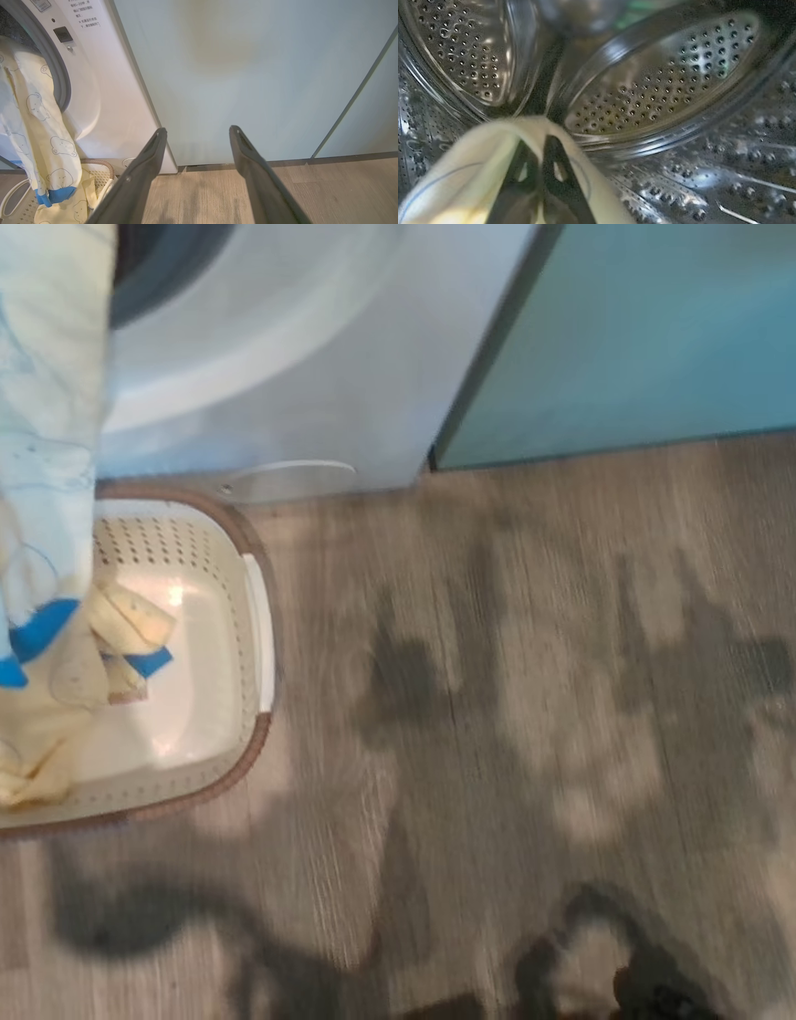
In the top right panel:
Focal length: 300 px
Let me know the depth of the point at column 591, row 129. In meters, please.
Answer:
Close to 0.427 meters.
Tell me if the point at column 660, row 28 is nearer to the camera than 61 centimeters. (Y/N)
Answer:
Y.
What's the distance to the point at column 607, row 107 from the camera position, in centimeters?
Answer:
Around 41.3 centimeters.
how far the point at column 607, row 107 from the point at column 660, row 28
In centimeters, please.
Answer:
Estimated: 12.1 centimeters.
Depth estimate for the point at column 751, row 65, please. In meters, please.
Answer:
It's 0.349 meters away.
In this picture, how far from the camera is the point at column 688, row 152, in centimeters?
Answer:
37.5 centimeters or so.
